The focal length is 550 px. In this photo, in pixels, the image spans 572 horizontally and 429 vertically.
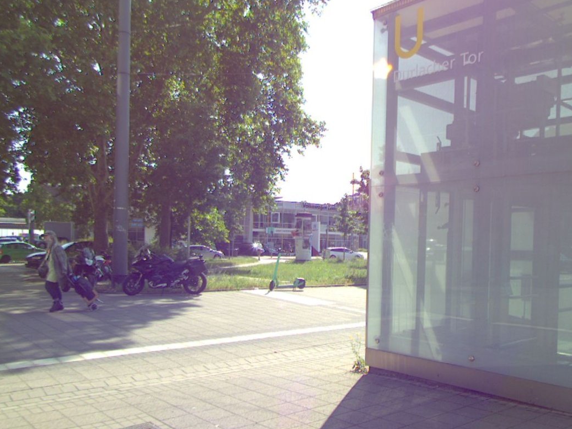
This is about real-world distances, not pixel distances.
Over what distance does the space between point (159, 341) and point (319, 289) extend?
8353 mm

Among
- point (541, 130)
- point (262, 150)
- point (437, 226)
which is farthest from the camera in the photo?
point (262, 150)

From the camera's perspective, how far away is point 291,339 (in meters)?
8.45

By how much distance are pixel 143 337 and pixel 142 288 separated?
6.27 m

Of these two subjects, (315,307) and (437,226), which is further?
(315,307)

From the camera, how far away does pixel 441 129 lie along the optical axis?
594 centimetres

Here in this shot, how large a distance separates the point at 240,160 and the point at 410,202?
3080cm

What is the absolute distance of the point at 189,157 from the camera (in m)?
17.5

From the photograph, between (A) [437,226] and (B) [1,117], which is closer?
(A) [437,226]

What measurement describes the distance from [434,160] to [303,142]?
81.5 feet

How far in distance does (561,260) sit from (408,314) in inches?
68.4

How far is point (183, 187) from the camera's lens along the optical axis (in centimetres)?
1671

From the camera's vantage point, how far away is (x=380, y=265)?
645 centimetres

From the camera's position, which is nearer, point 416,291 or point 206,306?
point 416,291

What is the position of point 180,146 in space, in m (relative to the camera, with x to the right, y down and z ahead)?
(-3.25, -1.98, 17.04)

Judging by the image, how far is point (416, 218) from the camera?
6114mm

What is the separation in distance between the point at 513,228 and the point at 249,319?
596 centimetres

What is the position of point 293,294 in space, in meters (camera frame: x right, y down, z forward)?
(0.20, 2.04, 14.35)

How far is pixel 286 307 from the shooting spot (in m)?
12.0

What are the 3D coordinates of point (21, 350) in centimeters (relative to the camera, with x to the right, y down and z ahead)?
(-346, 172, 713)

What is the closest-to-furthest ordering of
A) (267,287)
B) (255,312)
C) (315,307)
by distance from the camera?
(255,312)
(315,307)
(267,287)

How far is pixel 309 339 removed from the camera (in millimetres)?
8505

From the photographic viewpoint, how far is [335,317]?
10813 mm
